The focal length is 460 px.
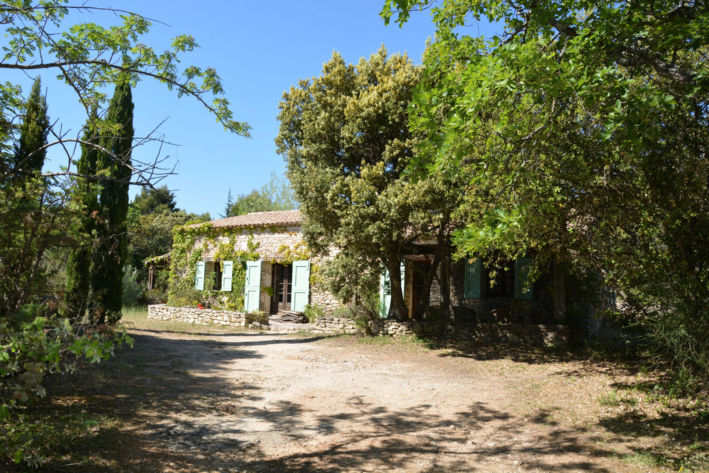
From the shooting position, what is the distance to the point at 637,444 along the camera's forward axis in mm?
4805

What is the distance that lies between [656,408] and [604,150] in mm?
3510

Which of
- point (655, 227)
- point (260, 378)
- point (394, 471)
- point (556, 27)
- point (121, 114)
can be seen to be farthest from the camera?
point (121, 114)

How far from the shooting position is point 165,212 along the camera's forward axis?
2981cm

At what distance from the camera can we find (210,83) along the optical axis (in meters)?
5.06

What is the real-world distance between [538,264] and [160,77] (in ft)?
30.1

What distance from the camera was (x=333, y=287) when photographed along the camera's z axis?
11352mm

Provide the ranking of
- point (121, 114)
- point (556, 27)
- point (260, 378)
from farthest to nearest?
point (121, 114)
point (260, 378)
point (556, 27)

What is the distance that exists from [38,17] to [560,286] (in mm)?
10977

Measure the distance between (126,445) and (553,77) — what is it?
16.8ft

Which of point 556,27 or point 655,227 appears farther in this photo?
point 655,227

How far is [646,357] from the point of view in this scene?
8453mm

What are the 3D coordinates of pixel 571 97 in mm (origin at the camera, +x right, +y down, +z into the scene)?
(2147, -1368, 4500)

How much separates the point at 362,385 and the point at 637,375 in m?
4.51

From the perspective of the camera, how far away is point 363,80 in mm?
11406

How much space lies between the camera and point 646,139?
17.6ft

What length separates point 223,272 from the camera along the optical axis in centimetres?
1703

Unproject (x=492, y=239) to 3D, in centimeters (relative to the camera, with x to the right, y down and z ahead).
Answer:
(135, 3, 445)

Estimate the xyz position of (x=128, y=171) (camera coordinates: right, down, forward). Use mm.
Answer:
(-5582, -1613, 11227)

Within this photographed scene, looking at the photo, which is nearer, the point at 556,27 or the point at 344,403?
the point at 556,27

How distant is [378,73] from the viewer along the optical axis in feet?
36.9

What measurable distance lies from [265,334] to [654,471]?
10911mm

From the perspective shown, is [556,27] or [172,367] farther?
[172,367]
